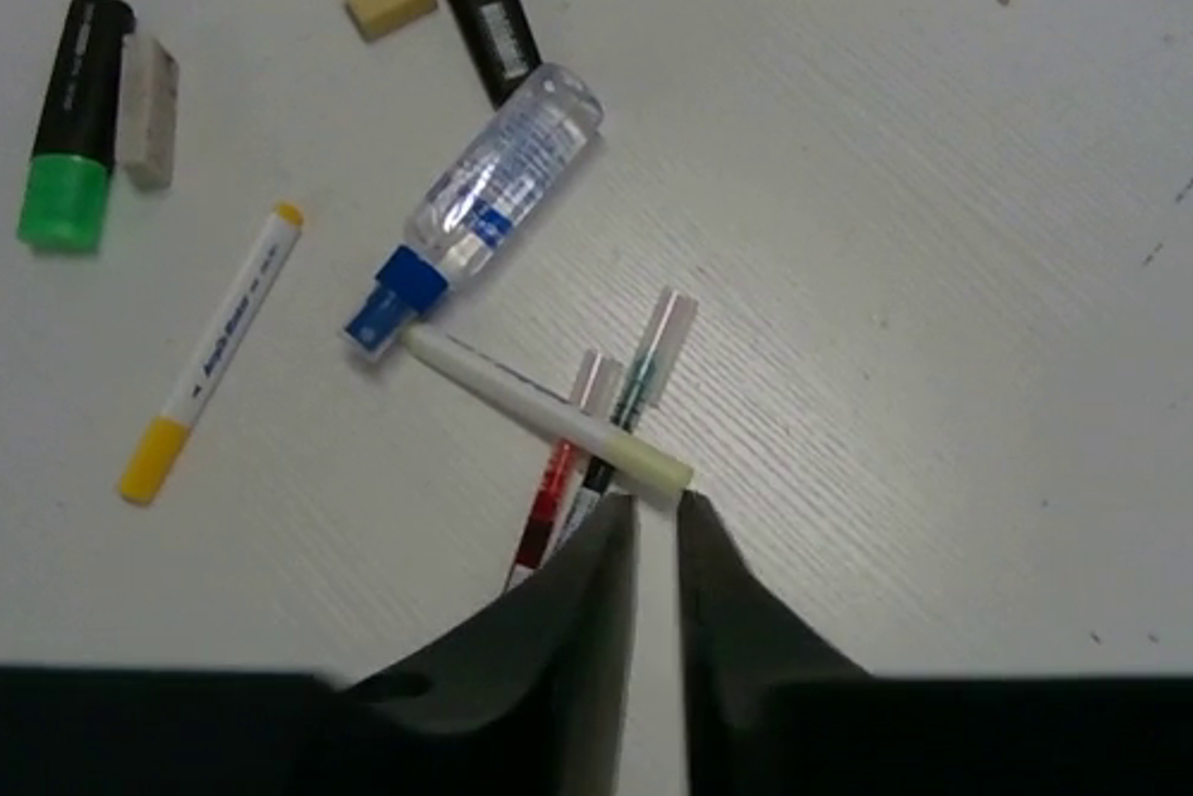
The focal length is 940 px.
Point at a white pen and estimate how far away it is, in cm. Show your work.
Pixel: (161, 443)
Endpoints: (129, 501), (295, 205)
Size in the image = √((295 - 129)² + (501 - 205)²) = 339 px
True size ≈ 12.5 cm
Depth = focal length · true size / size in the image = 940 · 12.5 / 339 = 34.7 cm
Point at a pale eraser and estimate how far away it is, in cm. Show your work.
Pixel: (151, 72)
Endpoints: (142, 187), (152, 37)
Size in the image = √((152 - 142)² + (187 - 37)²) = 150 px
True size ≈ 5.8 cm
Depth = focal length · true size / size in the image = 940 · 5.8 / 150 = 36.3 cm
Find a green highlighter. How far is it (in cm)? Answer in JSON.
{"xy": [65, 175], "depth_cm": 34.8}
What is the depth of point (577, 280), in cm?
36.5
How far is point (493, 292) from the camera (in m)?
0.362
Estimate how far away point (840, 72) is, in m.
0.390
